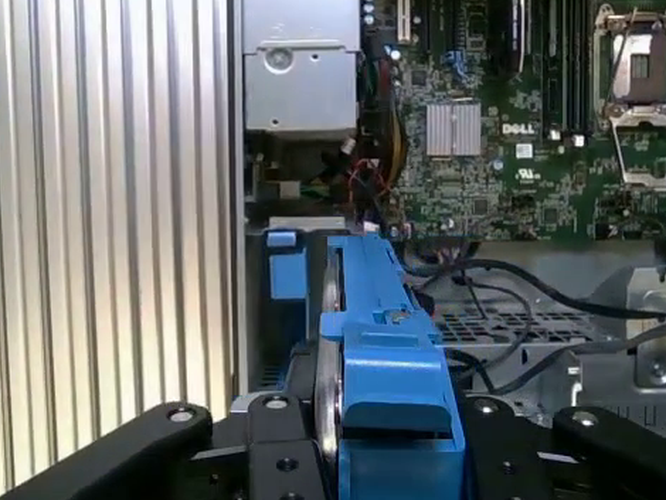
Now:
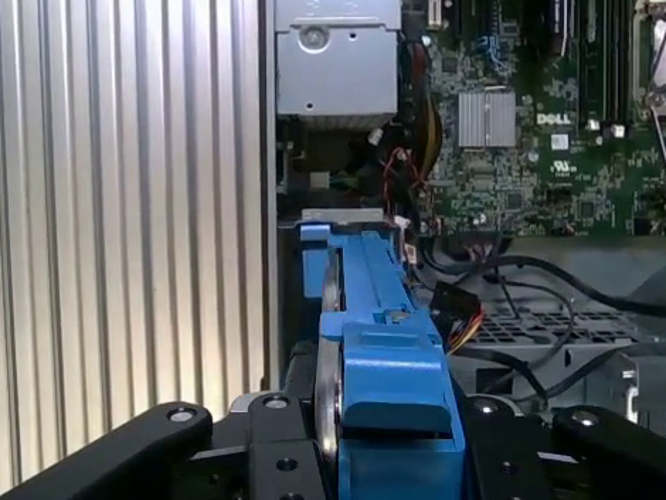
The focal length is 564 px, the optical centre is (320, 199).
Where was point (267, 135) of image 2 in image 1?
[235, 149]
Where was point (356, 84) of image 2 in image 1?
[318, 102]
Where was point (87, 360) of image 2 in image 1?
[76, 358]
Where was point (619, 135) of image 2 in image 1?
[580, 144]
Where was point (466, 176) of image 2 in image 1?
[435, 183]
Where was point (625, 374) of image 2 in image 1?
[570, 371]
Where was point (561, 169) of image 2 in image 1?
[526, 176]
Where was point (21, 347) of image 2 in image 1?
[14, 346]
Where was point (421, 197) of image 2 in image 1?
[392, 203]
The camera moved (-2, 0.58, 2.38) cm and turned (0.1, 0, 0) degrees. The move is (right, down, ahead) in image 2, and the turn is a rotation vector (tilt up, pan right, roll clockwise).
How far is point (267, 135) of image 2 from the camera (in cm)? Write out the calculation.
Same point in image 1: (235, 149)
Lens distortion: small
Without the rotation = (235, 149) rotated by (-0.1, 0, 0) degrees = (235, 150)
Parallax in x = 235 - 267 = -32 px
Pixels from centre = 235 - 320 = -85 px
Depth = (focal length * move right - pixels from centre * move ahead) / parallax = (564 * (-2) - (-85) * 2.38) / (-32) = (-1128 - (-202.3)) / (-32) = -925.7 / (-32) = 28.9 cm
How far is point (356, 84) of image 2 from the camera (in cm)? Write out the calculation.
Same point in image 1: (318, 102)
Lens distortion: small
Without the rotation = (318, 102) rotated by (-0.1, 0, 0) degrees = (318, 103)
Parallax in x = 318 - 356 = -38 px
Pixels from centre = 318 - 320 = -2 px
Depth = (focal length * move right - pixels from centre * move ahead) / parallax = (564 * (-2) - (-2) * 2.38) / (-38) = (-1128 - (-4.76)) / (-38) = -1123.24 / (-38) = 29.6 cm
